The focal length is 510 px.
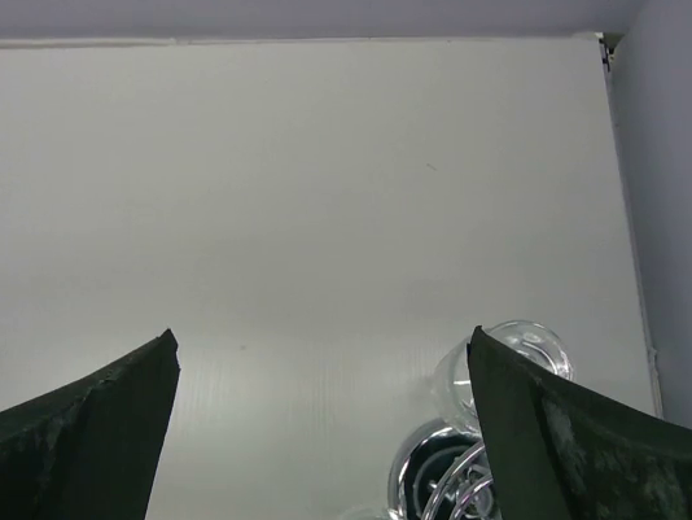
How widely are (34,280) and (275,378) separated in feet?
0.957

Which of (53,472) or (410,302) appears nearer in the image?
(53,472)

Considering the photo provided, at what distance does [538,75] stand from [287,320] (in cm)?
41.3

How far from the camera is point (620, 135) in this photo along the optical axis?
59.4 cm

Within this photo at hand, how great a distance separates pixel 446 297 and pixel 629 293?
0.615ft

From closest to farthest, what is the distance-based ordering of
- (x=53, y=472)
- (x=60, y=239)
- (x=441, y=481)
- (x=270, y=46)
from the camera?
1. (x=53, y=472)
2. (x=441, y=481)
3. (x=60, y=239)
4. (x=270, y=46)

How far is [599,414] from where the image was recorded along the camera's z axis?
0.279ft

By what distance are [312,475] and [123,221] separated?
0.344 meters

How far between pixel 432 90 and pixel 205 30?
29.3 cm

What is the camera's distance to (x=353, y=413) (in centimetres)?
49.3

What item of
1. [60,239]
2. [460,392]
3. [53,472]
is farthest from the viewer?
[60,239]

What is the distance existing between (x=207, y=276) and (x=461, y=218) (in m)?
0.281

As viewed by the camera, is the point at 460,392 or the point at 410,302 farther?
the point at 410,302

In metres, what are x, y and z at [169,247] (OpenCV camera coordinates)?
(-0.195, -0.014, 0.558)

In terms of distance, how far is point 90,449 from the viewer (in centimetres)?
9.5

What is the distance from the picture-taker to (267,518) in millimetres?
465

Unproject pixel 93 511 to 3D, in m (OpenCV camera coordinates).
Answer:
(-0.049, 0.049, 0.097)

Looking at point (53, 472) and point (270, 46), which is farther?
point (270, 46)

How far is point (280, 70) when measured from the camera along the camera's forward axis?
0.629 meters

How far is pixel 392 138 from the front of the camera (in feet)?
1.940

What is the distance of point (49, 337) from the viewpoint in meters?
0.530

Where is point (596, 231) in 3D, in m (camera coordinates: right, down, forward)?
(0.268, -0.030, 0.544)

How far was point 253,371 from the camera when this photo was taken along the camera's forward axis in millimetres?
510
